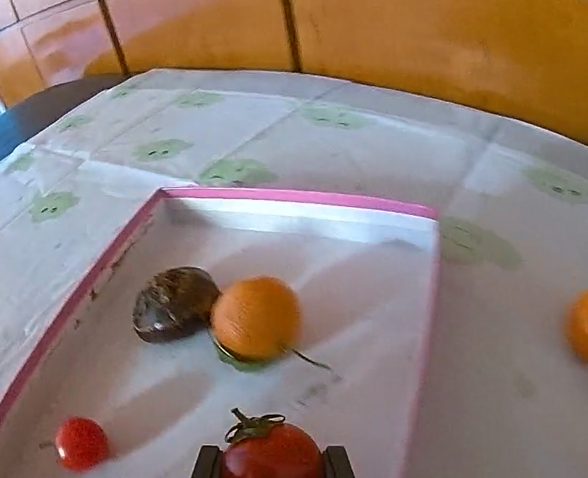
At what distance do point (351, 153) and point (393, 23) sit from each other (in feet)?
0.639

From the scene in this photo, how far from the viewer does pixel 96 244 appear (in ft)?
1.046

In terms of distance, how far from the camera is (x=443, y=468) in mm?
163

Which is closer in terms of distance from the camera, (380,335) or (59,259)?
(380,335)

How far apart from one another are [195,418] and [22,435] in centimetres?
10.1

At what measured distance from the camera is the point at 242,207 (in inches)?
11.38

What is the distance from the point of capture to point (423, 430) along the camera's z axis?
0.178 meters

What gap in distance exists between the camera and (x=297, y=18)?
0.501m

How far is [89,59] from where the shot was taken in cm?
78.8

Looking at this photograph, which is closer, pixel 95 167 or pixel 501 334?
pixel 501 334

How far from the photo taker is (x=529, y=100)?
394 mm

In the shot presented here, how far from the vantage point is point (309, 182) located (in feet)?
1.094

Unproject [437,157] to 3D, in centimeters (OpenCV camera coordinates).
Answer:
(11.6, -7.0, 34.6)

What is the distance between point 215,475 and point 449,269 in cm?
19.5

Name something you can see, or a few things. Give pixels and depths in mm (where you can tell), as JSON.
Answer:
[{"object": "tablecloth", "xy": [533, 400], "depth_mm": 182}, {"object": "pink-rimmed tray", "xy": [418, 343]}, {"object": "small red tomato", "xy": [82, 443], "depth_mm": 166}]

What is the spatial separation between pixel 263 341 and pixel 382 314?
7.0 cm

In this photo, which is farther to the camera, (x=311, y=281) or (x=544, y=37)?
(x=544, y=37)

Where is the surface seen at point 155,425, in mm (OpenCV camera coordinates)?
(-67, 87, 191)
